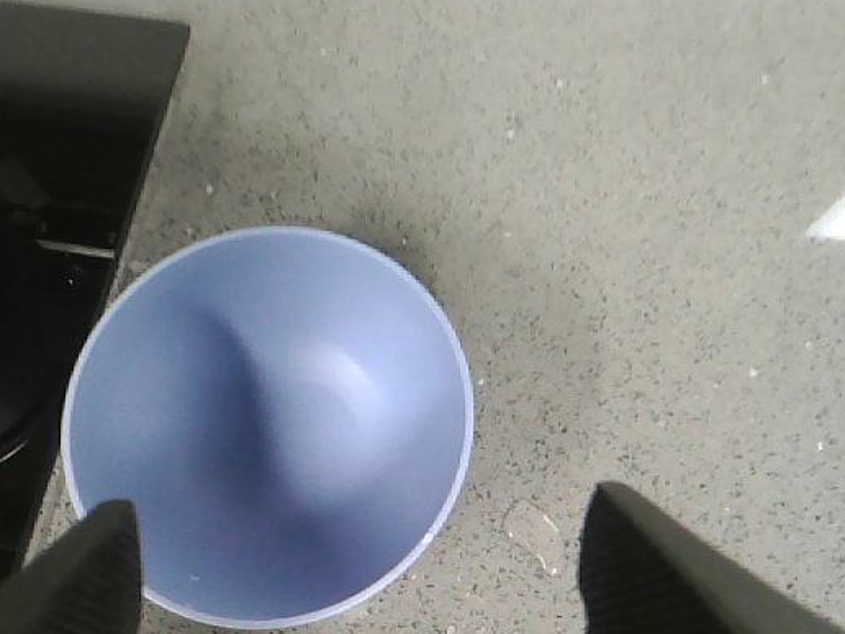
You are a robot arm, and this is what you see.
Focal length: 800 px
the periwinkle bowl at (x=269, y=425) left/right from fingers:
Left: 1.6 inches
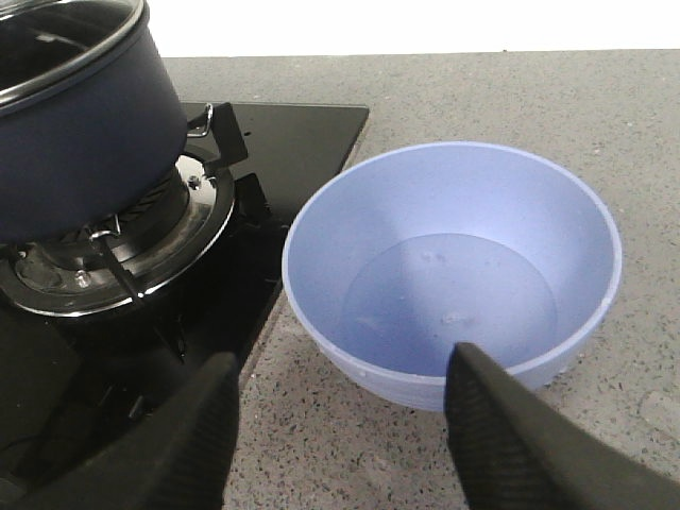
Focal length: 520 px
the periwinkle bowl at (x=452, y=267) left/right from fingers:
Right: 2.5 inches
